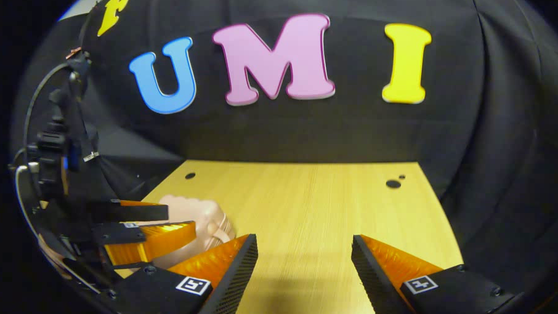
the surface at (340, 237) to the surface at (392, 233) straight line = 141 mm.
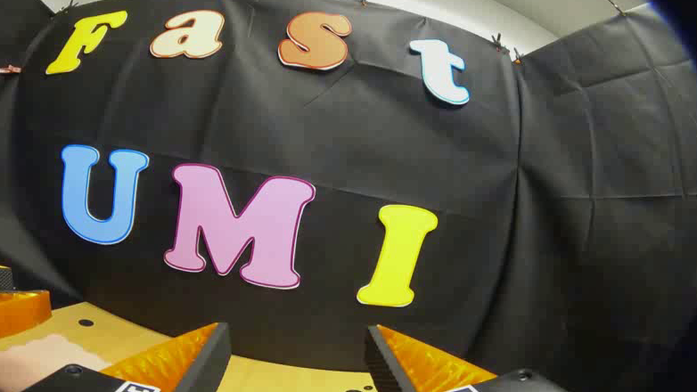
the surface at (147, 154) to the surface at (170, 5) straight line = 647 mm.
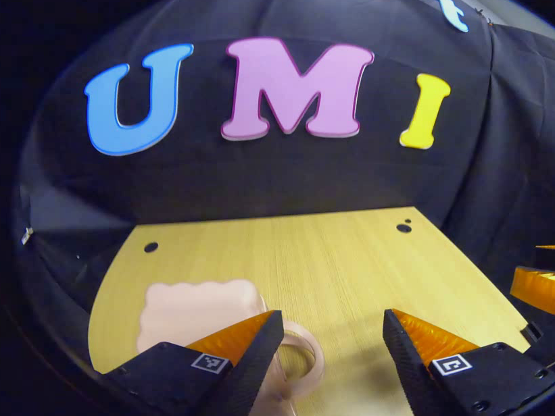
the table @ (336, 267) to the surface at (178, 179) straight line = 515 mm.
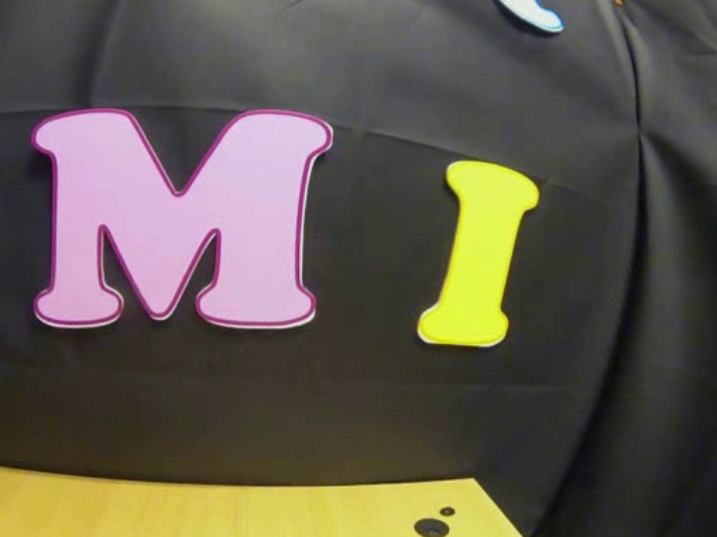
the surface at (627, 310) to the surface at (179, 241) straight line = 787 mm.
